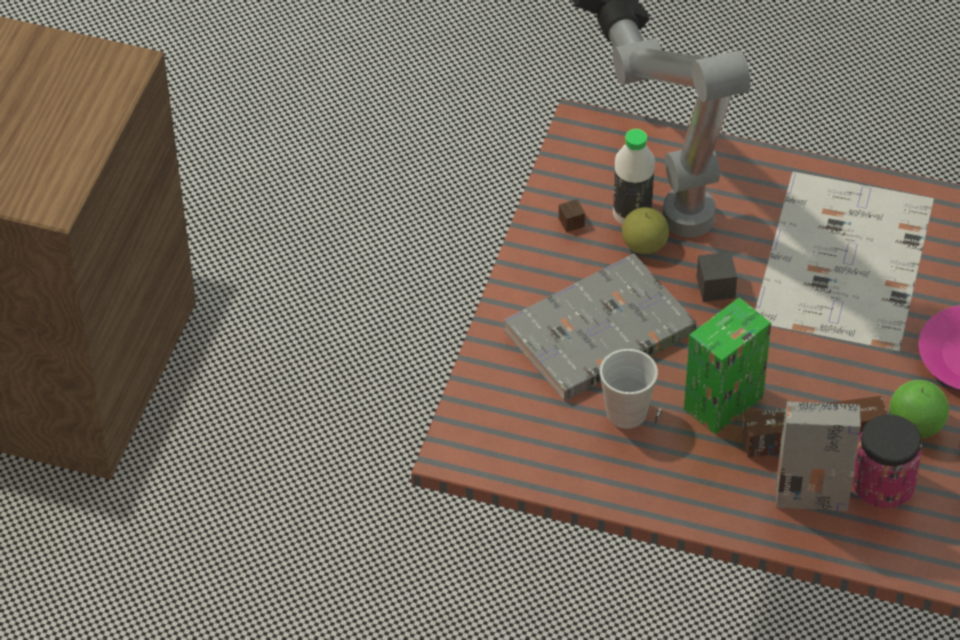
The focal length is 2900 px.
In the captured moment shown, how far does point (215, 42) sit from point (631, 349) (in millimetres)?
1972

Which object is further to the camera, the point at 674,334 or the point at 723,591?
the point at 723,591

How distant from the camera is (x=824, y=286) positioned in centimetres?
413.6

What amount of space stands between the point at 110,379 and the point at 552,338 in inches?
43.24

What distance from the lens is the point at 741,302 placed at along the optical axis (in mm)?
3905

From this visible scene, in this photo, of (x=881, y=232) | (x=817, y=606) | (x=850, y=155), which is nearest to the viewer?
(x=881, y=232)

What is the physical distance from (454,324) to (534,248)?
1051 mm

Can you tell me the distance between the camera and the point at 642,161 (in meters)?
4.118

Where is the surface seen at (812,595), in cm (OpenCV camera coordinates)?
(55.6, 46.1, 484.3)

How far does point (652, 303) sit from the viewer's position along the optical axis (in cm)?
408.7

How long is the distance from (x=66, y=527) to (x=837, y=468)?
1638 mm

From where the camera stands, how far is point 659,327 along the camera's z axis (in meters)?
4.059

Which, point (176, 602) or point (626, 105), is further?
point (626, 105)

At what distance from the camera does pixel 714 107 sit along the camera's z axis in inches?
154.39

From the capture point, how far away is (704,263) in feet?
13.460

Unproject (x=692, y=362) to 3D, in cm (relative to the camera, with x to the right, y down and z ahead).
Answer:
(28.6, 5.7, 390.5)

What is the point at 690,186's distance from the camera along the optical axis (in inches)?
162.17
